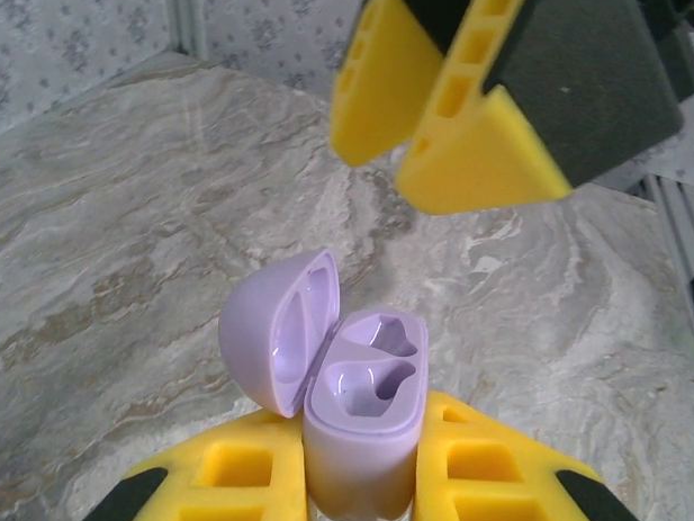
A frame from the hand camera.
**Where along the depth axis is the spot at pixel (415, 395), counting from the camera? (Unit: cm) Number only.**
7.4

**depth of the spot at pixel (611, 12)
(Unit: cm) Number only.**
8.9

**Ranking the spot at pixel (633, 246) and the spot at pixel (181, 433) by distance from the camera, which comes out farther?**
spot at pixel (633, 246)

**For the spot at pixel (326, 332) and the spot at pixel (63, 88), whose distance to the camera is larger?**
spot at pixel (63, 88)

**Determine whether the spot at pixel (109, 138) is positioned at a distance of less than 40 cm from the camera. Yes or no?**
No.

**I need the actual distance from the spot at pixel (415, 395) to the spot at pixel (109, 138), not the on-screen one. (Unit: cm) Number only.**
51.4

